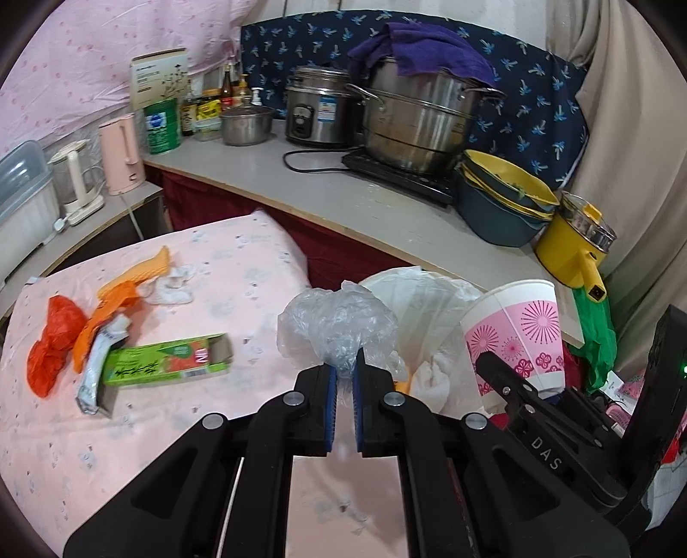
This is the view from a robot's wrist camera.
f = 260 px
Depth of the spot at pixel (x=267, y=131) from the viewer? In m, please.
Depth: 0.736 m.
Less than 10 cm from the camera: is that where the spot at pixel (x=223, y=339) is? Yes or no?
no
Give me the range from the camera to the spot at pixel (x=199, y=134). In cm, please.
74.5 cm.
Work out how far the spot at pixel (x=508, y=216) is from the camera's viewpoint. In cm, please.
It's roughly 41.7 cm from the lens.
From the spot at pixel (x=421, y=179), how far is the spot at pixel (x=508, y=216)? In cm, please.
That's roughly 21.8 cm.
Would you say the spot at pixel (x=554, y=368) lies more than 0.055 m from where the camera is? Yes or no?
yes
